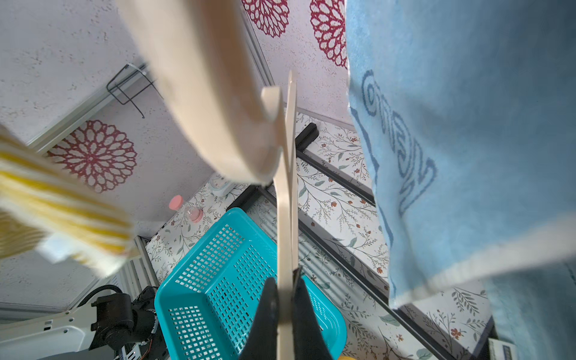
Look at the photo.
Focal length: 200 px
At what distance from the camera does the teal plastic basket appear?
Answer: Roughly 19.6 inches from the viewpoint.
